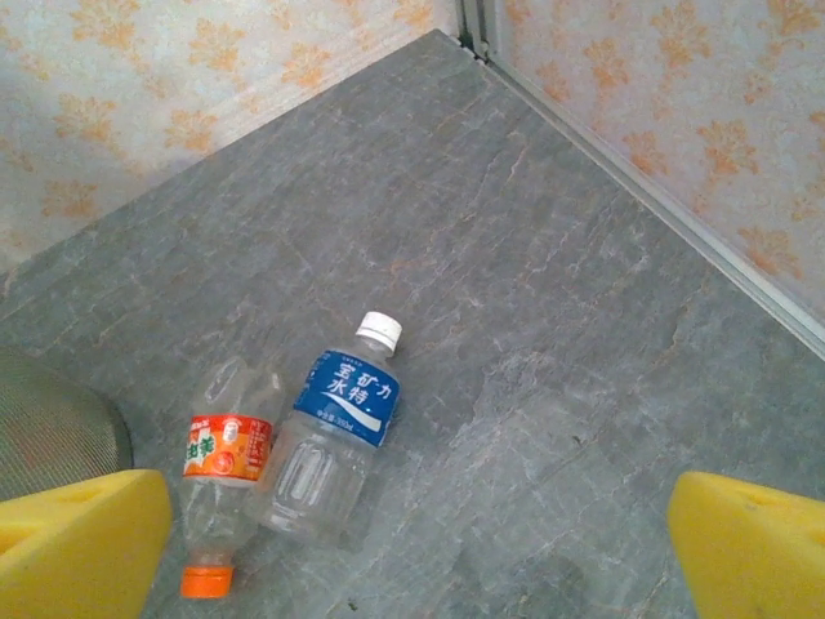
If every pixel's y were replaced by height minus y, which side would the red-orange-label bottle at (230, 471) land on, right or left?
Left
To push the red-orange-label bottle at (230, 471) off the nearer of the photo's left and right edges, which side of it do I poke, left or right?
Right
